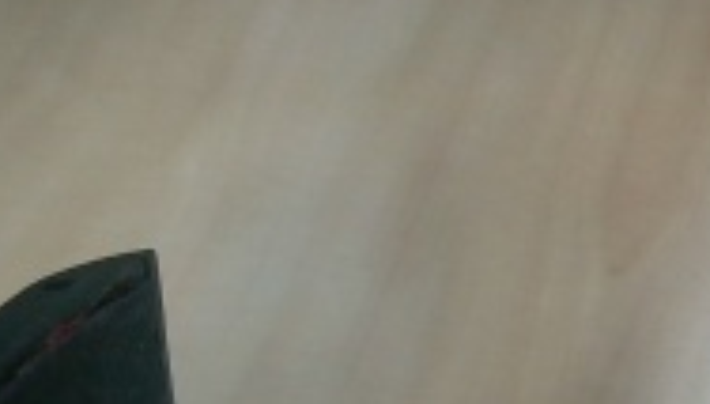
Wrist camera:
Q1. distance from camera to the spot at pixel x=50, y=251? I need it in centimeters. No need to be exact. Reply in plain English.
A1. I'd say 25 cm.

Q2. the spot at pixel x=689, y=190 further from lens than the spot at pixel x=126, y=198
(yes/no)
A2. No

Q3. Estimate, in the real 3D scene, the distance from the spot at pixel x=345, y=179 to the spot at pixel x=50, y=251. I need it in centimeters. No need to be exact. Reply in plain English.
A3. About 9 cm, straight-line.

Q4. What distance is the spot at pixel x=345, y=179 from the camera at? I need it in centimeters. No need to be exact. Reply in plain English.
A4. The spot at pixel x=345, y=179 sits about 24 cm away.

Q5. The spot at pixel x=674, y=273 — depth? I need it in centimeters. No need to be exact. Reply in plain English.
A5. The spot at pixel x=674, y=273 sits about 21 cm away.

